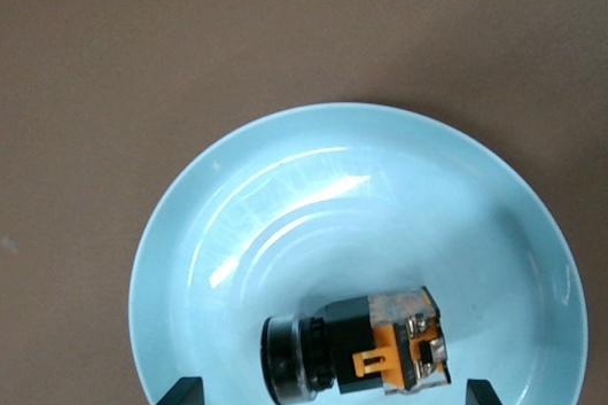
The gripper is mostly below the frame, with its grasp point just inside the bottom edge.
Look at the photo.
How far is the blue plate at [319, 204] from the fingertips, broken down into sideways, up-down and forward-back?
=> Move the gripper 7 millimeters to the left, 73 millimeters up and 25 millimeters forward.
